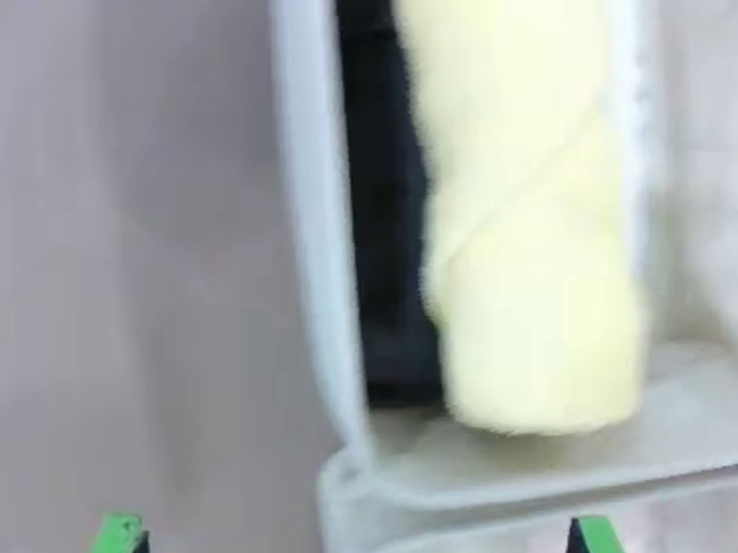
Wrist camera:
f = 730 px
<question>The spot at pixel (116, 96) to the spot at pixel (305, 487), how far in centimetres? Digits only.</question>
<answer>23.7</answer>
<question>Nearer to camera: the spot at pixel (712, 154), or the spot at pixel (544, 250)?</question>
<answer>spot at pixel (544, 250)</answer>
<question>What's the depth to the spot at pixel (676, 450) in centimetres? Digits only.</question>
<answer>29.0</answer>
<question>The spot at pixel (305, 487) — depth in centimetres? Digits only.</question>
<answer>40.2</answer>
<question>In this image, is the spot at pixel (116, 96) over 20 centimeters away from the camera? (yes/no)</question>
<answer>yes</answer>
<question>what depth is the spot at pixel (347, 379) at
Report lengths in centimetres. Digits only.</question>
<answer>25.7</answer>
<question>From the camera, how far is the spot at pixel (680, 250) in centimetres? Digits only.</question>
<answer>38.8</answer>
<question>Measure how far the spot at pixel (712, 154) and the spot at pixel (676, 450) are from each other. Report lengths in centimetres. Digits only.</question>
<answer>16.0</answer>
